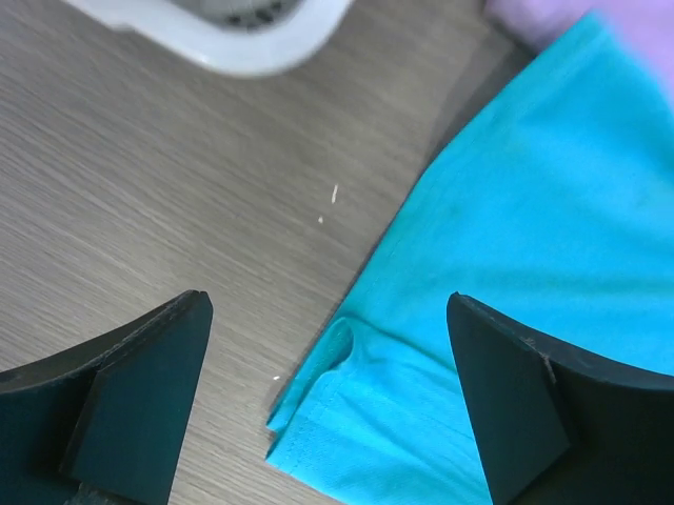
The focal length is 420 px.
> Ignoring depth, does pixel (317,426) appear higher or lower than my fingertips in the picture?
lower
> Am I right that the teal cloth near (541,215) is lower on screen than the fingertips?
no
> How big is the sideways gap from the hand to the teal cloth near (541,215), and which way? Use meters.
right by 0.131 metres
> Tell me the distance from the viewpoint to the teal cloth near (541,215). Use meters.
approx. 0.256 metres
